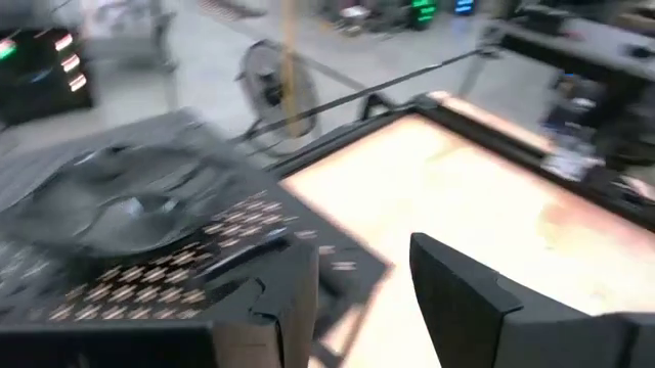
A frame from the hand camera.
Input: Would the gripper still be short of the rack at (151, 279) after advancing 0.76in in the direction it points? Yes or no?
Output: yes
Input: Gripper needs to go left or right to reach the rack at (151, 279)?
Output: left
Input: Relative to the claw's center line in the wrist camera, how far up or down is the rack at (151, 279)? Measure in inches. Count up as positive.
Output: -1.8
